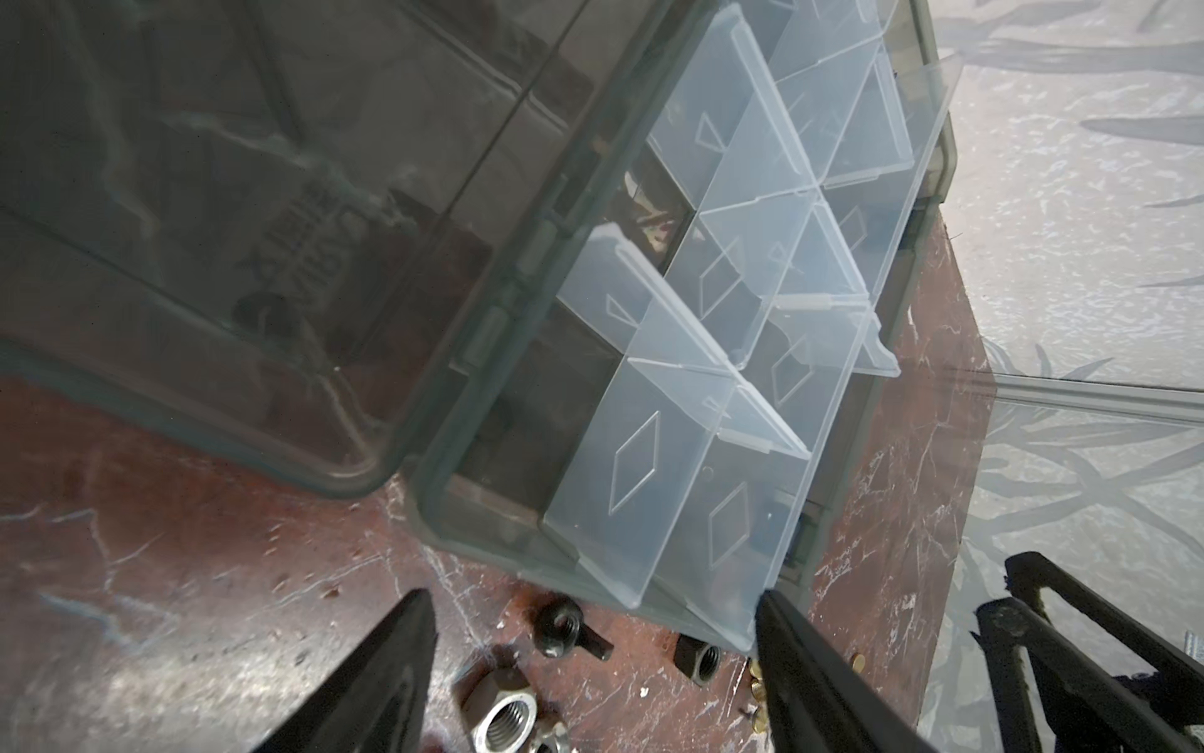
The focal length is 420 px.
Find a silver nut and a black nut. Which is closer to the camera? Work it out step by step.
Silver nut: pixel (499, 707), depth: about 14.9 cm
Black nut: pixel (696, 657), depth: about 21.8 cm
Depths: 14.9 < 21.8
Closer to the camera: silver nut
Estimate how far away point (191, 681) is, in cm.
10.5
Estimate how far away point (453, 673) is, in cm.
14.9
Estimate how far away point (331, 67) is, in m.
0.109
